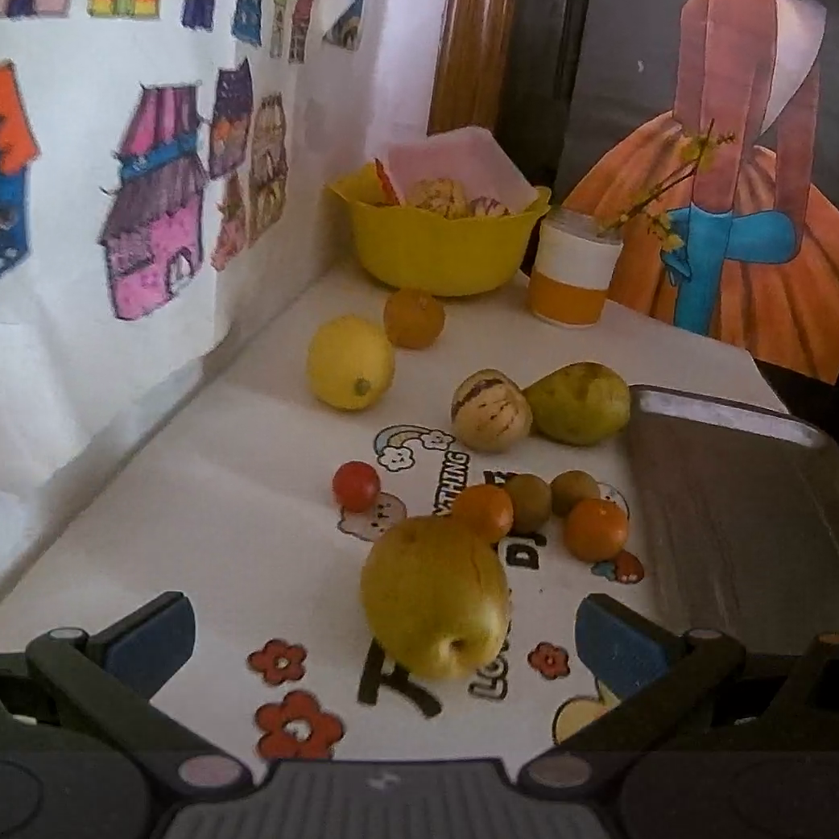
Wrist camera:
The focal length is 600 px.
[request] left or right: which way does the green pear at (578, 404) go to reach the worktop at (188, 507)?
[reply] left
[request] Pretend the robot grabs the yellow bowl at (435, 250) and brings it to the small cup at (572, 267). Does the gripper carry it left or right in the frame?
[reply] right
[request] Is the width of the striped melon at (489, 411) greater than 11 centimetres?
[reply] no
[request] Which side of the image would the red tomato at (354, 485) move toward on its way to the small cup at (572, 267), the left or the right?
[reply] right
[request] Measured against the lemon at (350, 362), does the striped melon at (489, 411) sit left or right in the frame?
[reply] right
[request] The striped melon at (489, 411) stays put while the small cup at (572, 267) is moved to it. Is that move closer to the camera or farther from the camera?
[reply] closer
